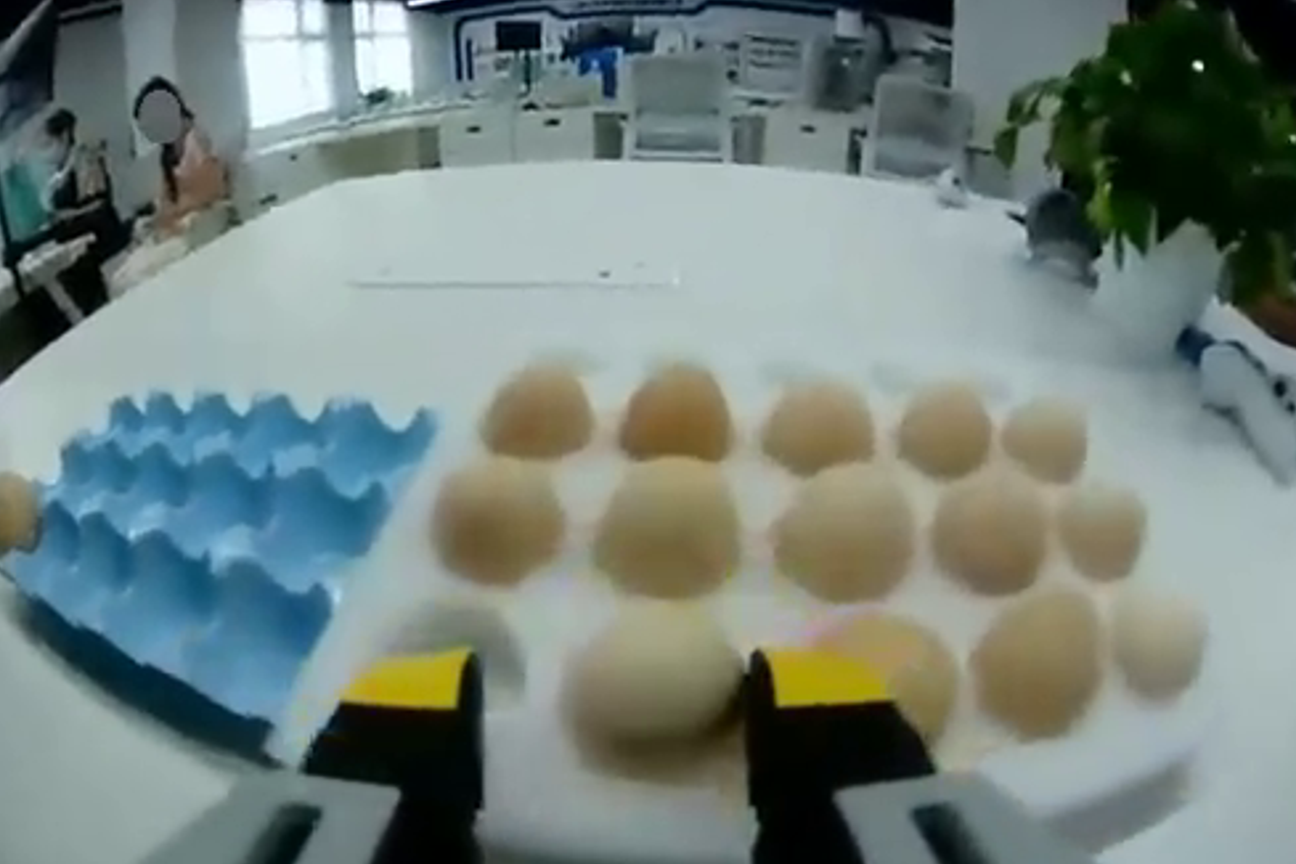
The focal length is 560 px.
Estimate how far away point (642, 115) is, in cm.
220.6
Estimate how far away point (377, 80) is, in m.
5.325
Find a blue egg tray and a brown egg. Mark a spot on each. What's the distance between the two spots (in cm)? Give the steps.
Blue egg tray: at (205, 523), depth ≈ 17.3 cm
Brown egg: at (677, 414), depth ≈ 19.2 cm
Difference in the image plane ≈ 19.0 cm
Depth difference = 19.2 − 17.3 = 1.9 cm
Straight-line distance = √(difference in the image plane² + depth difference²) = √(19.0² + 1.9²) = 19.1 cm
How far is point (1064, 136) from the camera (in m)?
0.363
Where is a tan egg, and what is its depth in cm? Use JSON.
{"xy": [849, 528], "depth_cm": 14.7}
